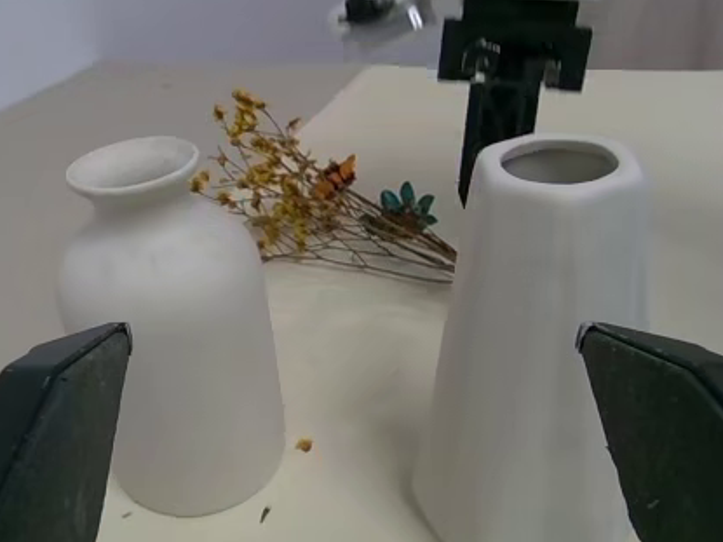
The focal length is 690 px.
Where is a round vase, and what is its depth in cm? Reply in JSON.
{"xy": [161, 262], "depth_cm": 22.1}
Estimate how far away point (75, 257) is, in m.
0.223
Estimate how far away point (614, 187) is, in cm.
16.5
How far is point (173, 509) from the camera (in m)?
0.267
